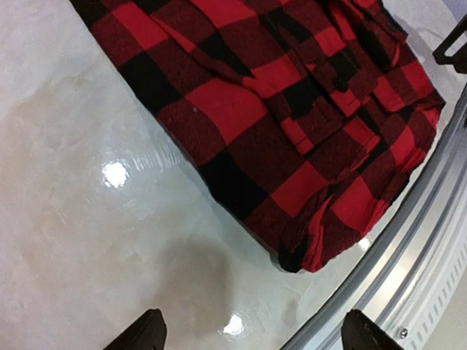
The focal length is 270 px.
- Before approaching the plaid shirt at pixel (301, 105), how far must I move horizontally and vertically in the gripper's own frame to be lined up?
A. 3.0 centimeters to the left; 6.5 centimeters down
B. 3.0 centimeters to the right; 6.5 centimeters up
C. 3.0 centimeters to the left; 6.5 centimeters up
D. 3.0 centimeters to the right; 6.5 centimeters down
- B
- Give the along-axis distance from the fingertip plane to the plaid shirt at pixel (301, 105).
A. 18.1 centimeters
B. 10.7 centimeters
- B
